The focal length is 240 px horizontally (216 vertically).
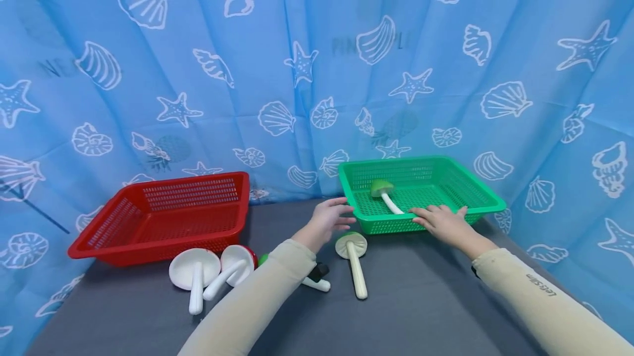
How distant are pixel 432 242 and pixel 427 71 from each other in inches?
17.77

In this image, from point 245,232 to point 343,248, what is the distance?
0.27 meters

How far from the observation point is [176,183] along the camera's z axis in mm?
711

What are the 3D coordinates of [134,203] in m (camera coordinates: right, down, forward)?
(-0.518, 0.084, 0.682)

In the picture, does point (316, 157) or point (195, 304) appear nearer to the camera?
point (195, 304)

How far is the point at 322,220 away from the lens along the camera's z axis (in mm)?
401

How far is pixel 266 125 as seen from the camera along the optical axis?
59.1 cm

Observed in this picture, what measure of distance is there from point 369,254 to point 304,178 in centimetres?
28.2

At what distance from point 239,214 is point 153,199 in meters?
0.34

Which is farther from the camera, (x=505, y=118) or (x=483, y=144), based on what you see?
(x=483, y=144)

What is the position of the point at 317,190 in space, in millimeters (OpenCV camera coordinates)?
(13, 48, 723)

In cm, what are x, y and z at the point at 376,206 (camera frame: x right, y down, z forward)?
(18.2, 9.5, 67.4)

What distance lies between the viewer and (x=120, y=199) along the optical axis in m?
0.65

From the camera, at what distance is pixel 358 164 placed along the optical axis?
28.38 inches

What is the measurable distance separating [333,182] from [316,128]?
217 mm

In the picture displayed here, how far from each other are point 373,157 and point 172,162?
58.1 centimetres

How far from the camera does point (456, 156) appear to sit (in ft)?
2.27

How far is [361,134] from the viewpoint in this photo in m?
0.66

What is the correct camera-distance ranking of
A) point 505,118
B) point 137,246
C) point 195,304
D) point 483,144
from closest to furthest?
point 195,304
point 137,246
point 505,118
point 483,144

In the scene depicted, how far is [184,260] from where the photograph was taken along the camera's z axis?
49.2 cm

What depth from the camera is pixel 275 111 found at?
566 millimetres

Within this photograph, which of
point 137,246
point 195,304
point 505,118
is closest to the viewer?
point 195,304

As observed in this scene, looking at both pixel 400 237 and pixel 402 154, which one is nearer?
pixel 400 237
